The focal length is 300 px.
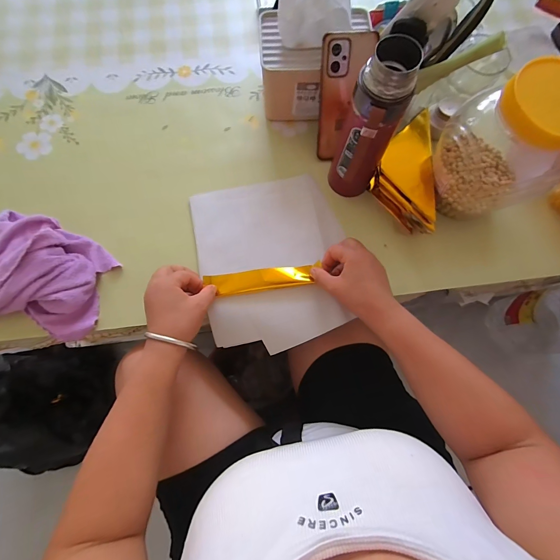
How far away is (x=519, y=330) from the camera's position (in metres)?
0.87

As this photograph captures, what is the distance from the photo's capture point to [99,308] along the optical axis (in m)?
0.44

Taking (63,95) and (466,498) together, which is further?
(63,95)

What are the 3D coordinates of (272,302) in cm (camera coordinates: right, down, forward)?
(-1.1, 3.4, 45.2)

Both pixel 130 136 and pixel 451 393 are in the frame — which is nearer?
pixel 451 393

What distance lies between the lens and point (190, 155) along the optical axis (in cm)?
52.3

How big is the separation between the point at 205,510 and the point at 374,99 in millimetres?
435

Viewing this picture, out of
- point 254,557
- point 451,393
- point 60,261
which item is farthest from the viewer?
point 60,261

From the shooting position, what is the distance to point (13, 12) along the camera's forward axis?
57.6cm

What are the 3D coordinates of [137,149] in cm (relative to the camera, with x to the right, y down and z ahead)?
(-24.6, -22.5, 52.0)

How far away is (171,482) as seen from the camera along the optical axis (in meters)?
0.45

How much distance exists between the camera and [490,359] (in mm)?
980

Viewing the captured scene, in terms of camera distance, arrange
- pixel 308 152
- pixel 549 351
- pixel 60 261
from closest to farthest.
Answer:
pixel 60 261, pixel 308 152, pixel 549 351

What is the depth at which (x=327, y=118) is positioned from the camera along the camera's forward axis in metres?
0.46

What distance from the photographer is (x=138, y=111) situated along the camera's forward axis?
20.90 inches

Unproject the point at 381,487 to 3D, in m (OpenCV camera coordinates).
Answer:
(0.083, 0.170, 0.247)

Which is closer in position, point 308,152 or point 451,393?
point 451,393

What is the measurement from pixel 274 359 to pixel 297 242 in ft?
1.22

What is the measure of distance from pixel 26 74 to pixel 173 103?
10.89 inches

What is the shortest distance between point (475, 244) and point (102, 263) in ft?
1.90

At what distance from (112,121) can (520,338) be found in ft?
3.74

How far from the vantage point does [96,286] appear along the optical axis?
444 mm

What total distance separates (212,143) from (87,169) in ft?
0.70
